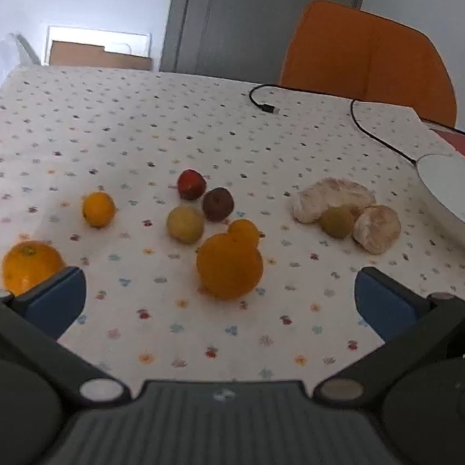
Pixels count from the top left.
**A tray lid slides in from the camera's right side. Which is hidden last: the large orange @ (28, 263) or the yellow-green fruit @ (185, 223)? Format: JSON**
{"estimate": "the large orange"}

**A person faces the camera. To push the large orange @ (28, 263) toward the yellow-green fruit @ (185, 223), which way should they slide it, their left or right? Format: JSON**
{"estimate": "left"}

